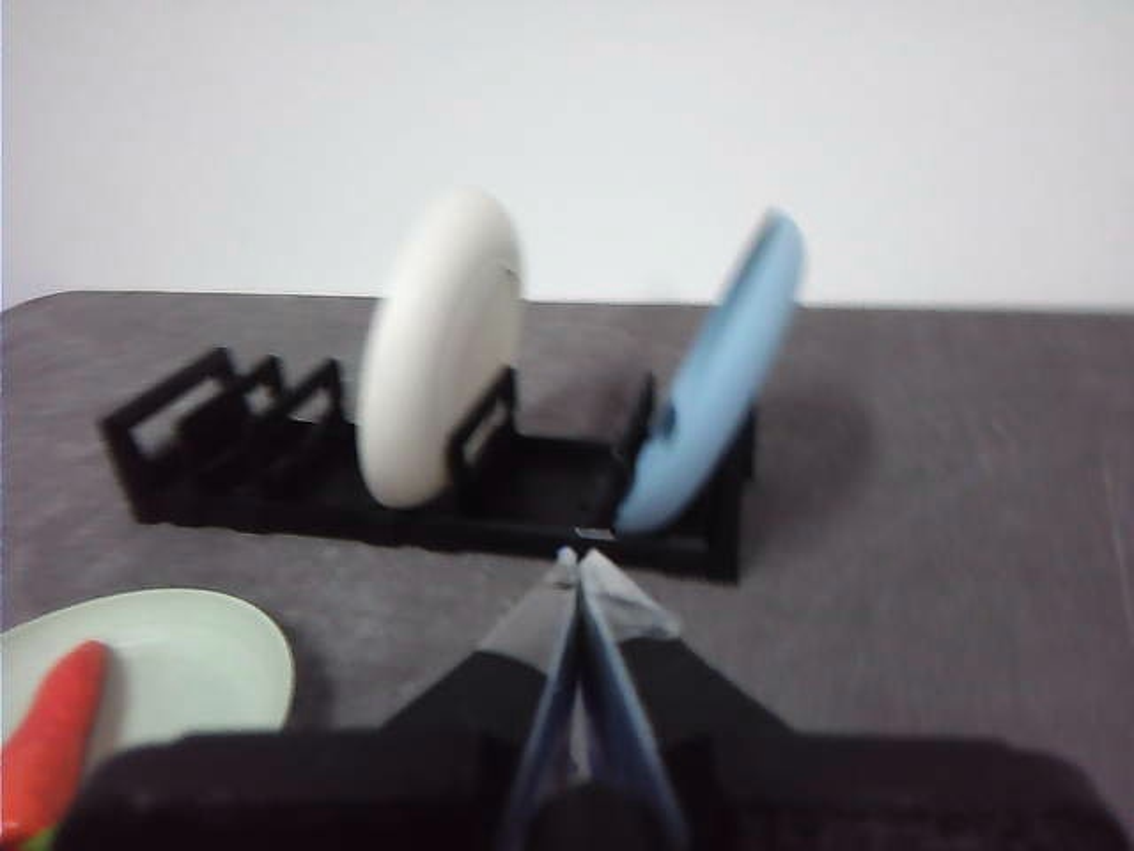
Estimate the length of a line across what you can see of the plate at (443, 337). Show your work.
Real size ~ 17.6 cm
Opposite edges: (376, 499), (499, 205)
Apparent size = sqrt((499 - 376)**2 + (499 - 205)**2) = 319 px
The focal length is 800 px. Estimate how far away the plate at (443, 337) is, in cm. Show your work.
Depth = focal length * real size / apparent size = 800 * 17.6 / 319 = 44.1 cm
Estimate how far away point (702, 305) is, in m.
0.779
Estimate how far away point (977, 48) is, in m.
0.622
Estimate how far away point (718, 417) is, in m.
0.369
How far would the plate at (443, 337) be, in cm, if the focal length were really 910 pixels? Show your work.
Depth = focal length * real size / apparent size = 910 * 17.6 / 319 = 50.2 cm
